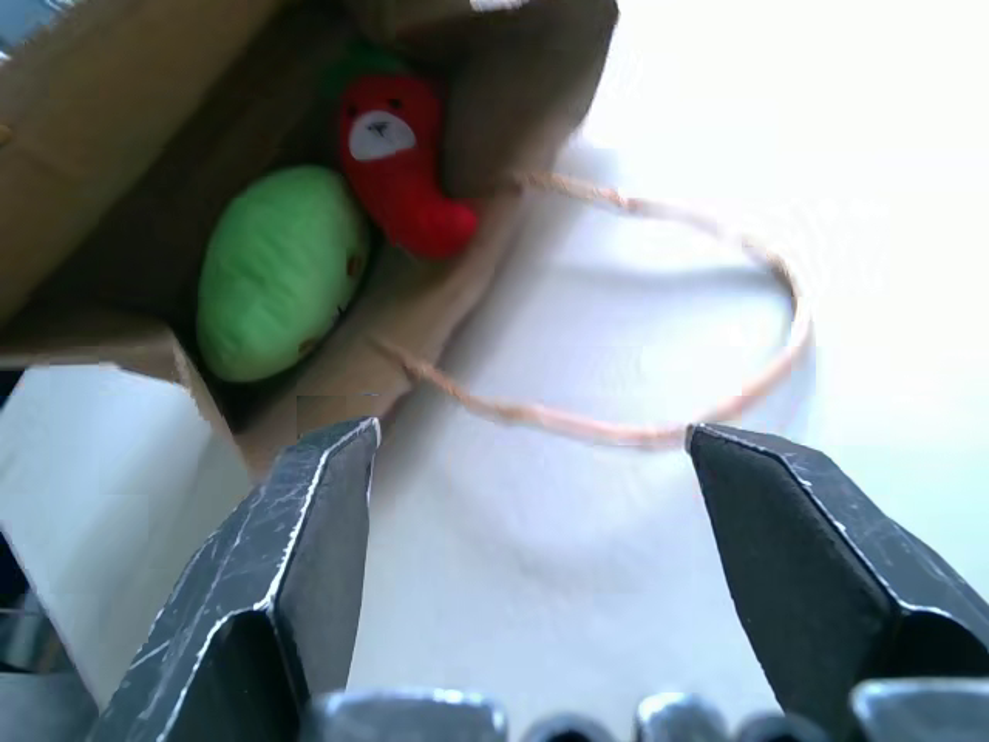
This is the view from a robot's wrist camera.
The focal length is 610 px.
width across the green blob at (286, 255) - 5.2 centimetres
the green blob at (286, 255) observed depth - 21.1 centimetres
object length the green blob at (286, 255) - 8.5 centimetres
